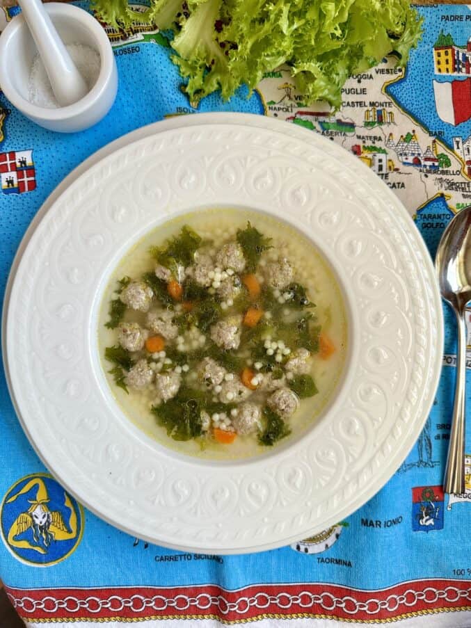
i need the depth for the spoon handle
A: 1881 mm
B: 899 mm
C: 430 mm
C

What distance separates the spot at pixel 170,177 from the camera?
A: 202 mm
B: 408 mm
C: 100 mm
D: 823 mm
B

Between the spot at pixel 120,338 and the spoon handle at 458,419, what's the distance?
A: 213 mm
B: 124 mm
A

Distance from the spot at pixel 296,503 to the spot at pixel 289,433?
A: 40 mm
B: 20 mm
A

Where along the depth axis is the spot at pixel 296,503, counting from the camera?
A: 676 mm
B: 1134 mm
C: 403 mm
C

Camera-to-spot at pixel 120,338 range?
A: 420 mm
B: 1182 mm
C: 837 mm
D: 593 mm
A

